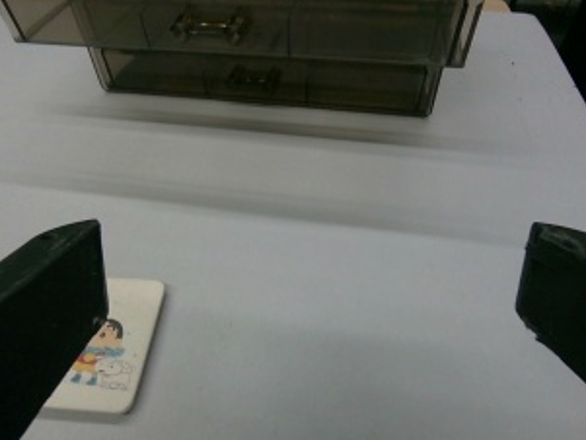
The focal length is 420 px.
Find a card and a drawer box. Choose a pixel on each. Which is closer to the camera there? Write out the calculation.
Card: pixel (115, 347), depth ≈ 17.5 cm
Drawer box: pixel (250, 39), depth ≈ 19.7 cm
Compare the depths: 17.5 < 19.7
Closer: card
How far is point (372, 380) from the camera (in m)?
0.16
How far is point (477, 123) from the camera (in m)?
0.27
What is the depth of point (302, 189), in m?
0.23
